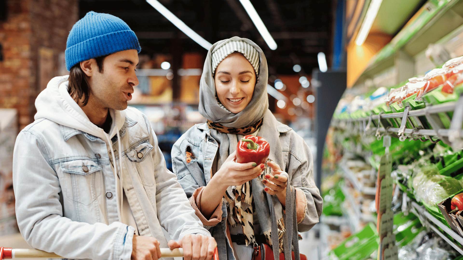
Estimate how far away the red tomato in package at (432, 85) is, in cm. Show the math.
Opposite edges: (421, 94), (446, 78)
Actual span ≈ 10.0 cm
Span in the image = √((446 - 421)² + (94 - 78)²) = 30 px
Focal length ≈ 390 px
Depth = focal length × actual span / span in the image = 390 × 10.0 / 30 = 130.0 cm
